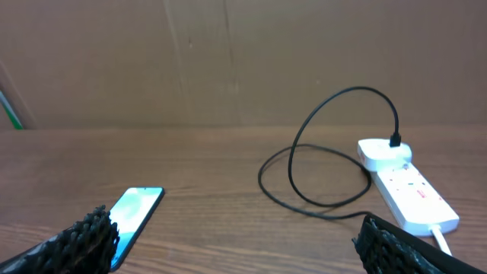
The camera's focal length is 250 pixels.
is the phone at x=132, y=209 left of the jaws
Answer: yes
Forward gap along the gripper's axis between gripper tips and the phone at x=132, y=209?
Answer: Around 24 cm forward.
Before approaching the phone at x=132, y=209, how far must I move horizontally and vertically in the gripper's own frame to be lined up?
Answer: Move 18 cm left and 21 cm down.
